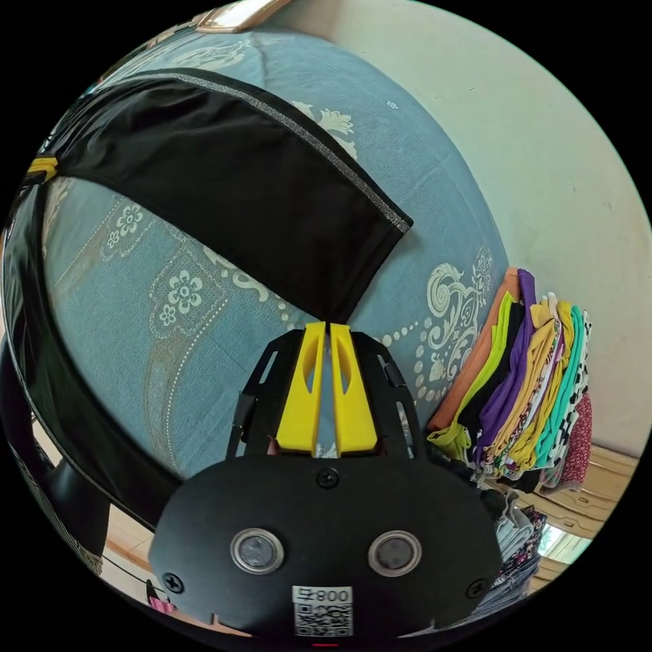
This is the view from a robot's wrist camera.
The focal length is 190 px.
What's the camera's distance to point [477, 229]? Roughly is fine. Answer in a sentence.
I'd say 25 cm.
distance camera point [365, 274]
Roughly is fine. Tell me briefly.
About 19 cm from the camera.
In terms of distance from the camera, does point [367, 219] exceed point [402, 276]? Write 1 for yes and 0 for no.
0
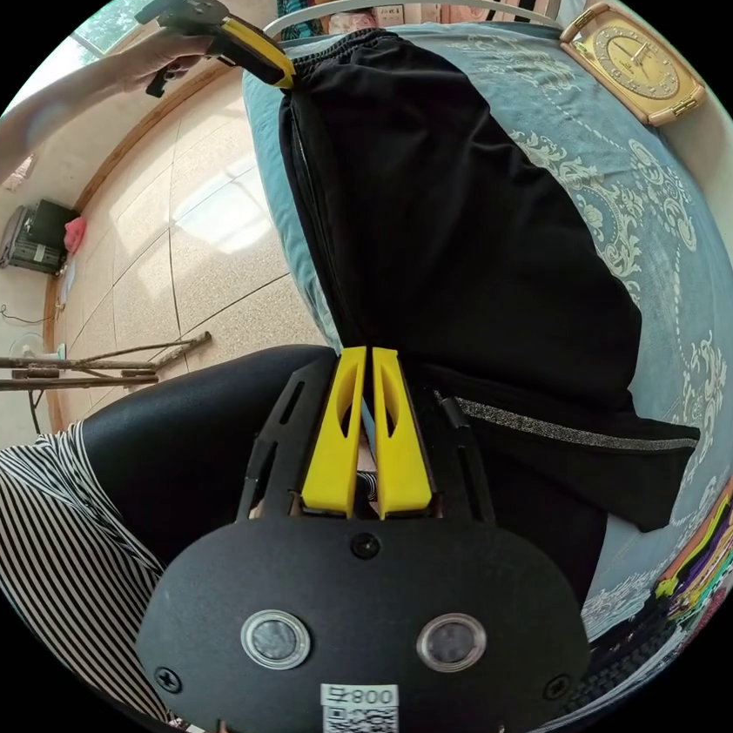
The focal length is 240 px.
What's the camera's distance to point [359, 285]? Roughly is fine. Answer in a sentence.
I'd say 25 cm.
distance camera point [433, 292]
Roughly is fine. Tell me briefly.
About 25 cm from the camera.
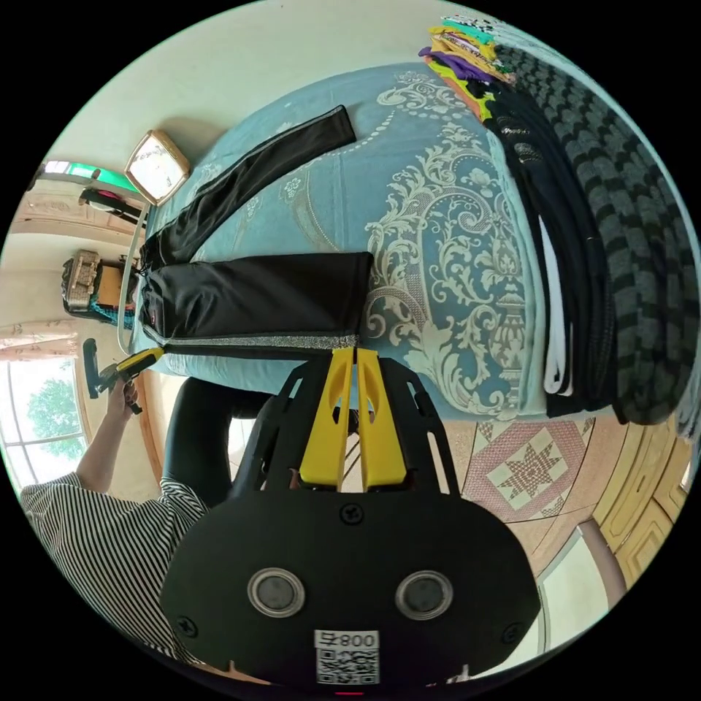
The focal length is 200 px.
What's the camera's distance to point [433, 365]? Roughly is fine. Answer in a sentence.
I'd say 30 cm.
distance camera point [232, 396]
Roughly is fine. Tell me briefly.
About 63 cm from the camera.
